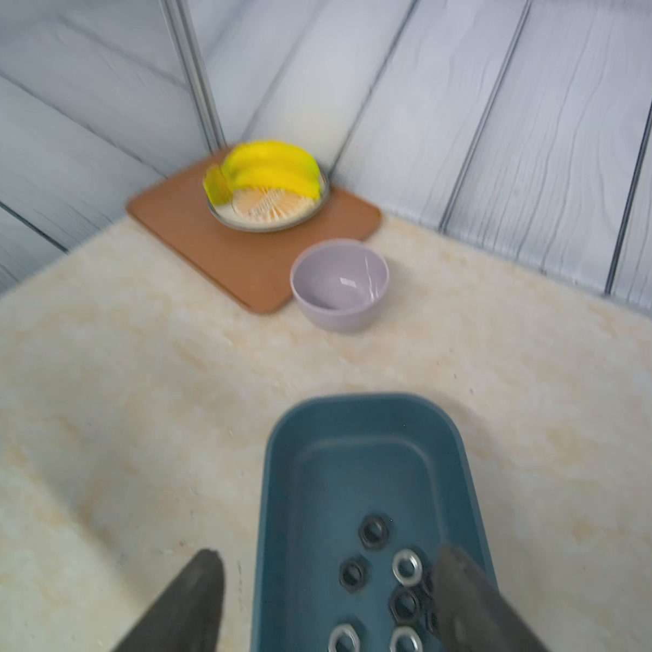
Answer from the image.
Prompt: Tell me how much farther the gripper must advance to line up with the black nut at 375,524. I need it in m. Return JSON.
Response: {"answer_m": 0.162}

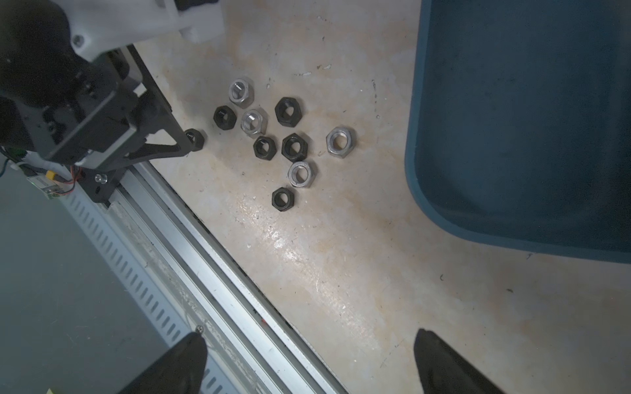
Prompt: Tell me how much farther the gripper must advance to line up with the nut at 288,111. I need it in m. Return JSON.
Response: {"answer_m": 0.185}

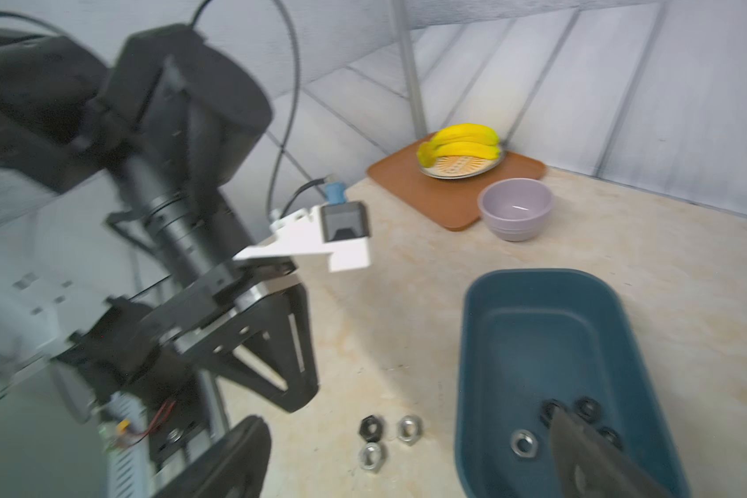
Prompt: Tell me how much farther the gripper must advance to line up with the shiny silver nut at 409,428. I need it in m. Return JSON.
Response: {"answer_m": 0.147}

